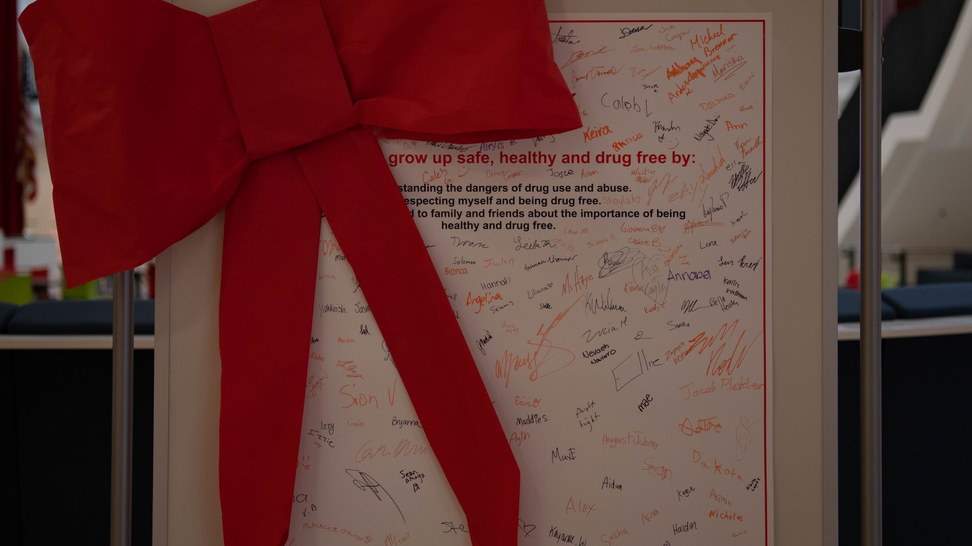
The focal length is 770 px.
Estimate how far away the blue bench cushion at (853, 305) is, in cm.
225.4
